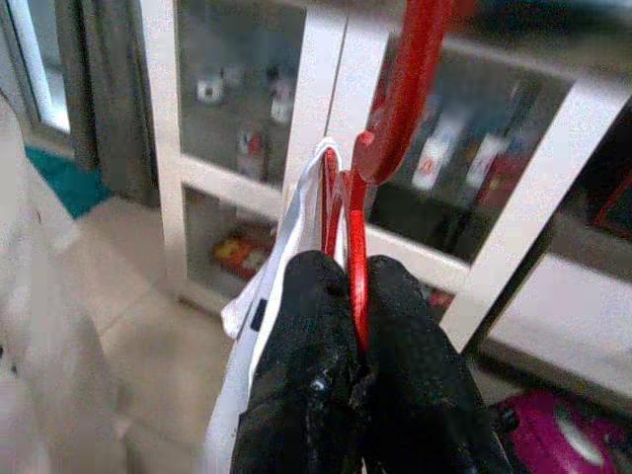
[INFO] sensor-to-point at (124, 105) distance: 111.4 cm
[INFO] the point at (195, 178) depth estimate: 83.9 cm
[INFO] distance the point at (613, 452) to the point at (124, 105): 141.4 cm
[INFO] foreground pick, the point at (335, 96) vs the point at (613, 452): the point at (335, 96)
